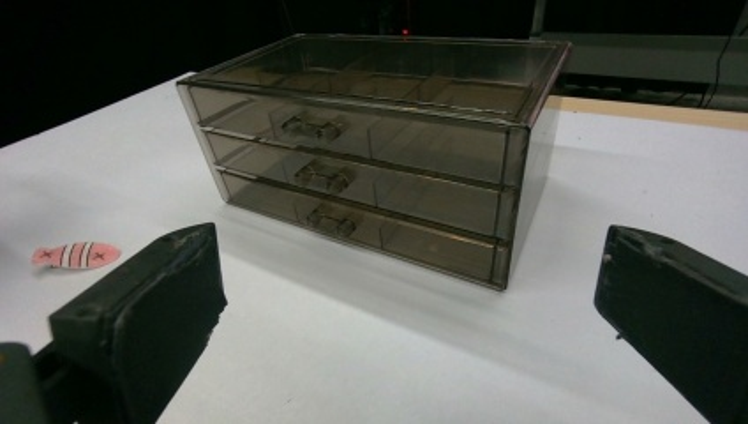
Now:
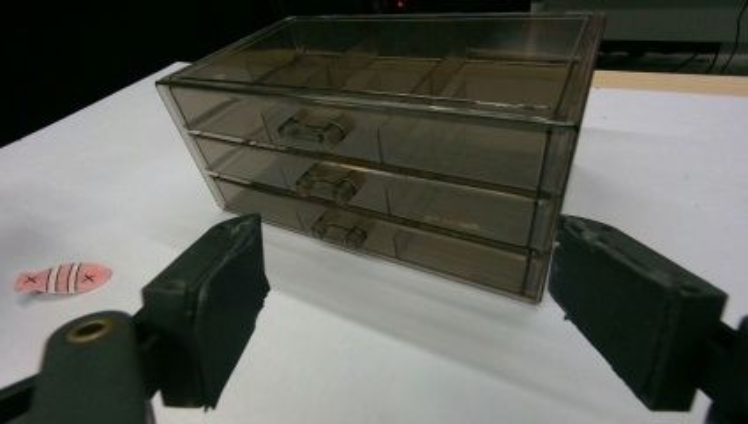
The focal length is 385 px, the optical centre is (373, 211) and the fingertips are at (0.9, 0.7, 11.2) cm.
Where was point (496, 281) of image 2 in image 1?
[468, 270]
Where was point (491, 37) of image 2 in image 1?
[472, 60]
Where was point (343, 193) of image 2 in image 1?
[335, 185]
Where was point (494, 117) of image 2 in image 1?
[466, 119]
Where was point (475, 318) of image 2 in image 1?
[448, 302]
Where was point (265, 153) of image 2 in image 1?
[271, 149]
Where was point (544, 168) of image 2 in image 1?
[505, 164]
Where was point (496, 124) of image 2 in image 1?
[469, 125]
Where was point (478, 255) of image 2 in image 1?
[453, 245]
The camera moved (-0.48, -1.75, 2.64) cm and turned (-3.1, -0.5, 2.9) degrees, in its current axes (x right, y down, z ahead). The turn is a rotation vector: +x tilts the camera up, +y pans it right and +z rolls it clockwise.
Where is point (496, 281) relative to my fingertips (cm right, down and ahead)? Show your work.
Match in image 1: (468, 270)
Lens distortion: small
Corrected for the turn = (468, 270) rotated by (3.1, 0.5, -2.9) degrees = (473, 244)
Shift in y = 244 - 281 = -37 px
Pixels from centre = 244 - 211 = 33 px
Depth = (focal length * move down - pixels from centre * move ahead) / shift = (385 * (-1.75) - 33 * 2.64) / (-37) = (-673.75 - 87.12) / (-37) = -760.87 / (-37) = 20.6 cm
Right of the camera = (x - centre x) * depth / focal length = (496 - 373) * 20.6 / 385 = 6.6 cm
Down from the camera = (y - centre y) * depth / focal length = (281 - 211) * 20.6 / 385 = 3.7 cm
Offset = (right, down, depth) - fingertips = (6.6, 3.7, 20.6) - (0.9, 0.7, 11.2) = (5.7, 3.0, 9.4) cm
Between the fingers? no
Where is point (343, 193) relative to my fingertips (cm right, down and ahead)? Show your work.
Match in image 1: (335, 185)
Lens distortion: small
Corrected for the turn = (335, 185) rotated by (3.1, 0.5, -2.9) degrees = (336, 166)
Shift in y = 166 - 193 = -27 px
Pixels from centre = 166 - 211 = -45 px
Depth = (focal length * move down - pixels from centre * move ahead) / shift = (385 * (-1.75) - (-45) * 2.64) / (-27) = (-673.75 - (-118.8)) / (-27) = -554.95 / (-27) = 20.6 cm
Right of the camera = (x - centre x) * depth / focal length = (343 - 373) * 20.6 / 385 = -1.6 cm
Down from the camera = (y - centre y) * depth / focal length = (193 - 211) * 20.6 / 385 = -1.0 cm
Offset = (right, down, depth) - fingertips = (-1.6, -1.0, 20.6) - (0.9, 0.7, 11.2) = (-2.5, -1.7, 9.4) cm
Between the fingers? no
